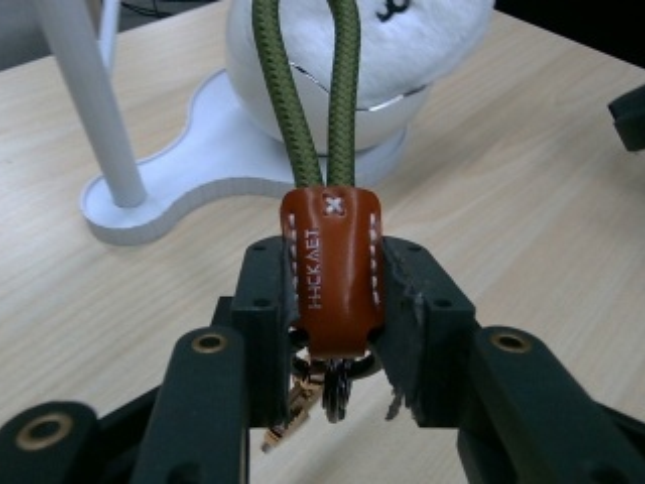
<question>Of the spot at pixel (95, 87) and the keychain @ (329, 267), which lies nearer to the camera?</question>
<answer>The keychain @ (329, 267).</answer>
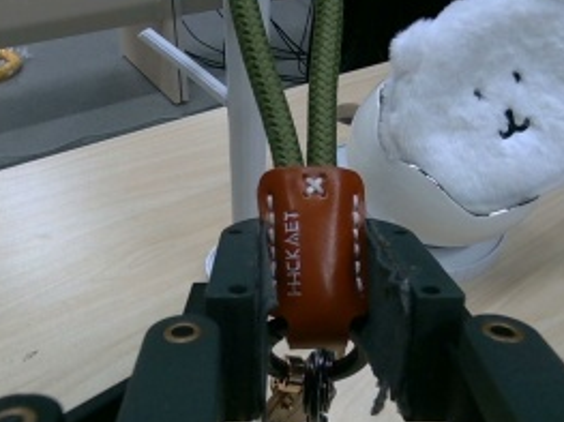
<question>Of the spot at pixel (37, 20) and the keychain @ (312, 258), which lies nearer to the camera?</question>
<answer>The keychain @ (312, 258).</answer>
